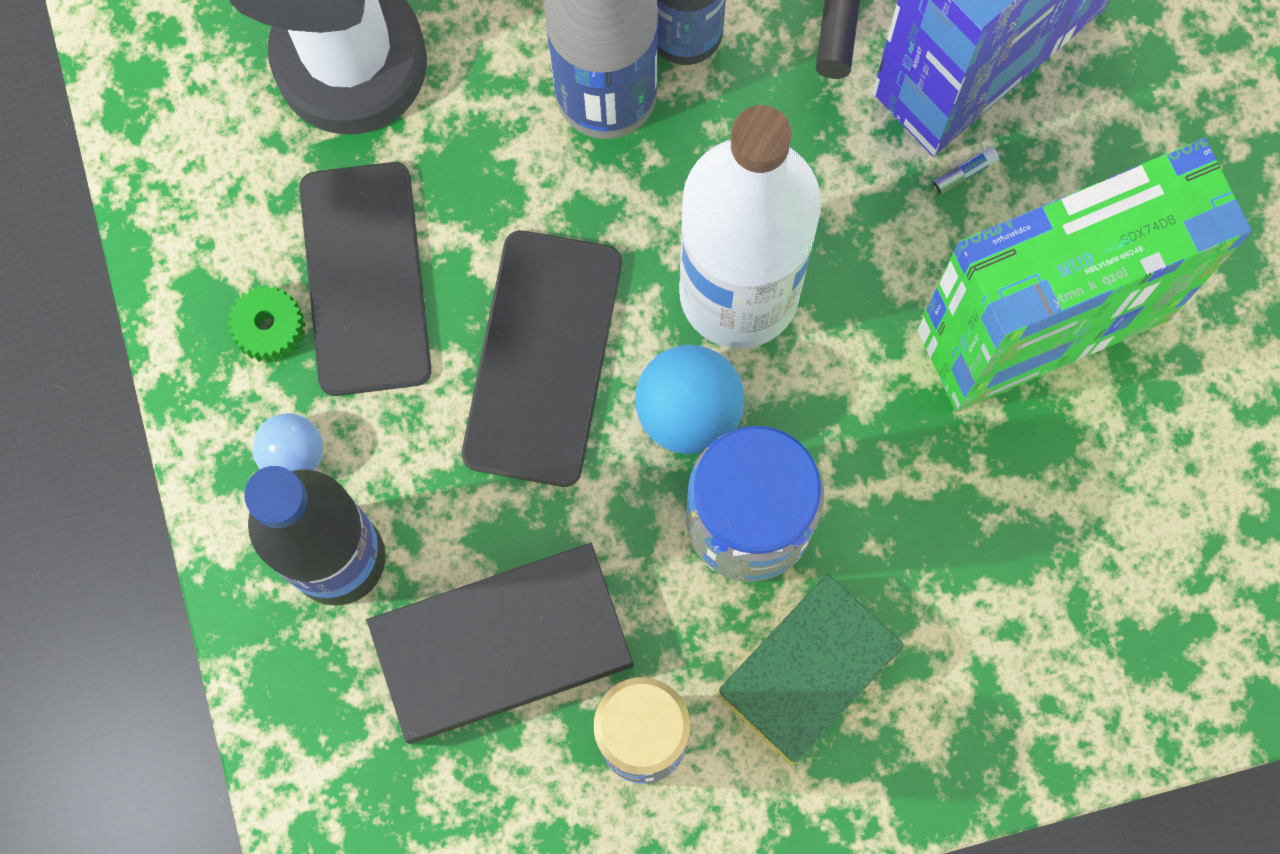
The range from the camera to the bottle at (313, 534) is 3.9 feet.
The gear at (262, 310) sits 4.5 feet from the camera.
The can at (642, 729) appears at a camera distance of 4.0 feet.
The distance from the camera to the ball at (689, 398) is 4.3 feet.
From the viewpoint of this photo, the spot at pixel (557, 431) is 4.5 feet away.
